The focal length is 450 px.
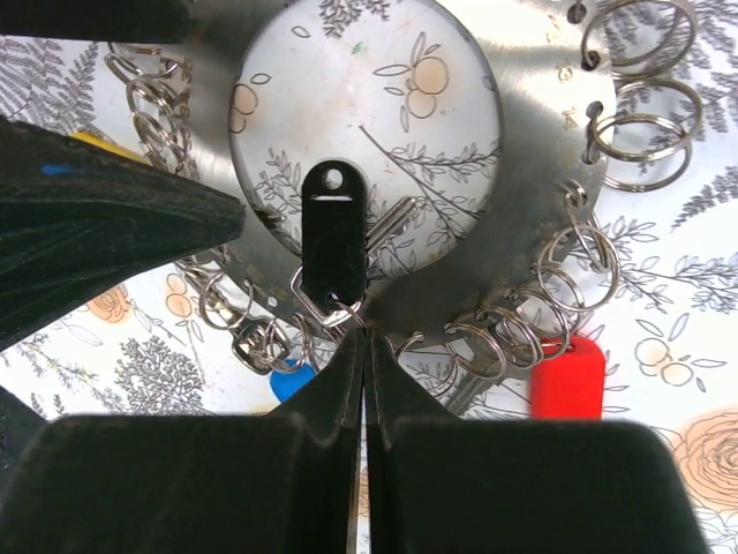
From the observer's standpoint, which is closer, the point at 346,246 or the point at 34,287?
the point at 34,287

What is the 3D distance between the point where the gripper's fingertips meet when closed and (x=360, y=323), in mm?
6

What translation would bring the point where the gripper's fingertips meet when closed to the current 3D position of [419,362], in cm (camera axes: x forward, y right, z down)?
(1.5, 1.9, 1.0)

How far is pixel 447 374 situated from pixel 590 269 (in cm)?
6.0

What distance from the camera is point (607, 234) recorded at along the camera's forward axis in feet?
0.419

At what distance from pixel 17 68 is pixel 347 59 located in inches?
5.23

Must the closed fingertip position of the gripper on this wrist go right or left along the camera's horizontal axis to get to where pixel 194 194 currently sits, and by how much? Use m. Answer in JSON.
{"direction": "left", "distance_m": 0.035}

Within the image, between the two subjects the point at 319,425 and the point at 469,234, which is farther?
the point at 469,234

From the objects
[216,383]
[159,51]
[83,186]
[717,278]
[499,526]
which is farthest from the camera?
[216,383]

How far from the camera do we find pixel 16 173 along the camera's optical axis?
0.063 metres

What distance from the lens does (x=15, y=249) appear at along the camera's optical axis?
0.257 feet

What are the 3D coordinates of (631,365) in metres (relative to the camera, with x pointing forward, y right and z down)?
(0.140, 0.082, 0.026)

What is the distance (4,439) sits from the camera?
0.286 meters

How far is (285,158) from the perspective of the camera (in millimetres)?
149

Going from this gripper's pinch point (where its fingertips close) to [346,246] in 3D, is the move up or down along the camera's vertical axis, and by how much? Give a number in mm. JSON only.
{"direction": "up", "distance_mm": 30}

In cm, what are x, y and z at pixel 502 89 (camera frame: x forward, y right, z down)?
(12.1, 3.6, -5.2)

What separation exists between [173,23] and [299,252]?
0.078m

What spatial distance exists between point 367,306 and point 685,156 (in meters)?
0.100

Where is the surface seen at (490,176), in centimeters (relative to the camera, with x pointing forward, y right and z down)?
(13.1, 3.5, -3.1)

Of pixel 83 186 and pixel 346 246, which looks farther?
pixel 346 246

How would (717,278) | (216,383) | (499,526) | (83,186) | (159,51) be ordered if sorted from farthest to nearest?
1. (216,383)
2. (159,51)
3. (717,278)
4. (83,186)
5. (499,526)

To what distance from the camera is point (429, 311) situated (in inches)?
5.89

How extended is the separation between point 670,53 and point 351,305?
108mm

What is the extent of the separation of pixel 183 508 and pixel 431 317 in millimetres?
125

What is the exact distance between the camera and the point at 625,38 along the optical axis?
4.28 inches

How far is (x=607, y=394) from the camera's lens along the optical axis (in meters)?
0.146

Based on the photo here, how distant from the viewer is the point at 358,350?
119mm
